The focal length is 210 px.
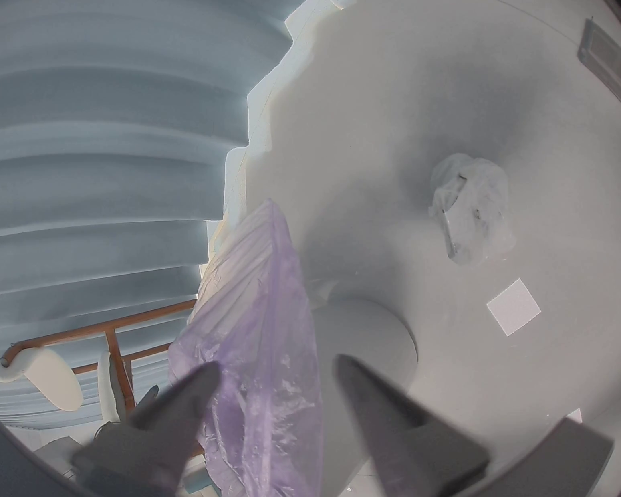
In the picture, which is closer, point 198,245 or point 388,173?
point 388,173

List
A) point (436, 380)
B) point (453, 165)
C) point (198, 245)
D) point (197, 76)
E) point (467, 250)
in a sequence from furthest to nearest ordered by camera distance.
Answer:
point (198, 245)
point (197, 76)
point (436, 380)
point (453, 165)
point (467, 250)

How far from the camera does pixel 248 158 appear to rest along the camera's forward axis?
489mm

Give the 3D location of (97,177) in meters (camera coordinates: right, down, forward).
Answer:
(-0.437, -0.159, 0.286)

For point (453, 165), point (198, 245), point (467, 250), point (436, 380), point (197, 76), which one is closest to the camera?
point (467, 250)

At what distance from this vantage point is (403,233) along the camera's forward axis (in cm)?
26.5

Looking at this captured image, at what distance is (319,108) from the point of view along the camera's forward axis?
33.2 cm

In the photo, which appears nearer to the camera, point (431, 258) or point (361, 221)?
point (431, 258)

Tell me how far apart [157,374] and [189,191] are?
1631mm

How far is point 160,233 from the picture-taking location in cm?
51.4

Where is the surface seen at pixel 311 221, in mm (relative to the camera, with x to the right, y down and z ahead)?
(2, -49, 369)

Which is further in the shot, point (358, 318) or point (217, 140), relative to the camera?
point (217, 140)

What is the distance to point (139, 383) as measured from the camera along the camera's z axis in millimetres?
1147

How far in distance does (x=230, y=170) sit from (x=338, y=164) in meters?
0.341

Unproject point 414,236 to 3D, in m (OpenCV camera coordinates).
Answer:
(0.133, -0.016, 0.255)

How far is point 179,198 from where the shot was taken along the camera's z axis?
0.439m

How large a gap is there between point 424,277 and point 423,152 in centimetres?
15.6

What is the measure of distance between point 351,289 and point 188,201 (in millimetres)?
431

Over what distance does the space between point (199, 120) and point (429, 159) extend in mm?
406

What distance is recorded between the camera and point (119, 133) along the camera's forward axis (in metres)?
0.273

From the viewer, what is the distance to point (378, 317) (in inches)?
10.45

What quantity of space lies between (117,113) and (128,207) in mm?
206

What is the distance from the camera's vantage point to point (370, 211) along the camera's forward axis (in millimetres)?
294
